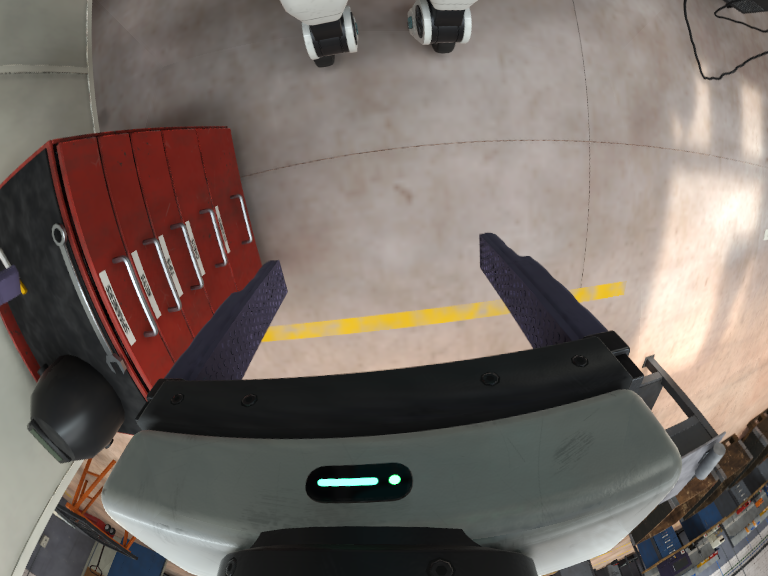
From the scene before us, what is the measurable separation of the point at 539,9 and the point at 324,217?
3.964ft

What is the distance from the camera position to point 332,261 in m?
1.292

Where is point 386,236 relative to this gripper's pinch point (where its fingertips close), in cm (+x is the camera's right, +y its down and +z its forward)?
(1.2, -18.2, 104.1)

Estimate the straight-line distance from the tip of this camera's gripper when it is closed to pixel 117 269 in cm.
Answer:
55.7

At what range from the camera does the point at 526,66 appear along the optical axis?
3.104 ft

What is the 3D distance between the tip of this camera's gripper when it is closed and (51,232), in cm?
60.2

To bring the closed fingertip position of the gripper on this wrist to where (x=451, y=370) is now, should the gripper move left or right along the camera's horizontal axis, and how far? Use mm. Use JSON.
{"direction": "right", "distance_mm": 19}

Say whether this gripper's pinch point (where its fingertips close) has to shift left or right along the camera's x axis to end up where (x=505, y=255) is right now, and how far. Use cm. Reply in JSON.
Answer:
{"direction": "right", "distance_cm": 6.6}

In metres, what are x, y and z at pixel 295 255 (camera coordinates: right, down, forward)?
(-0.356, -0.131, 1.279)

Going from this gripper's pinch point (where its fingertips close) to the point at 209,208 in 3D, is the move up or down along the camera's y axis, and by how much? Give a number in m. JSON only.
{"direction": "up", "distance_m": 0.197}

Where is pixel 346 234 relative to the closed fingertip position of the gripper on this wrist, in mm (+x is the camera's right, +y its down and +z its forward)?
(-142, -190, 1036)

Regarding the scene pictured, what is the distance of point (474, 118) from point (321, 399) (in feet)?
3.991

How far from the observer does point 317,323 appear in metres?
1.419

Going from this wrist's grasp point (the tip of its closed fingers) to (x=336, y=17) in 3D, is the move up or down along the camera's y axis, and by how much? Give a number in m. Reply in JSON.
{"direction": "up", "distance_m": 0.510}

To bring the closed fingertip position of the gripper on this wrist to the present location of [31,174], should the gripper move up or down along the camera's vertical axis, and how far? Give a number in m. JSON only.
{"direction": "up", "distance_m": 0.183}

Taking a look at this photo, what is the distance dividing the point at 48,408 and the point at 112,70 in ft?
4.650

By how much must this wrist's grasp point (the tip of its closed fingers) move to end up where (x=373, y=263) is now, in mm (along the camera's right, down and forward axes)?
(-39, -81, 1090)

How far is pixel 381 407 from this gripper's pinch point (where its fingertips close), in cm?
14.6

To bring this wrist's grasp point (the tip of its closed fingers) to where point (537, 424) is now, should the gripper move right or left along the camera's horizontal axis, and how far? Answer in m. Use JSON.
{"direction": "right", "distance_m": 0.033}

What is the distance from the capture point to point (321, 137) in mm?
1080
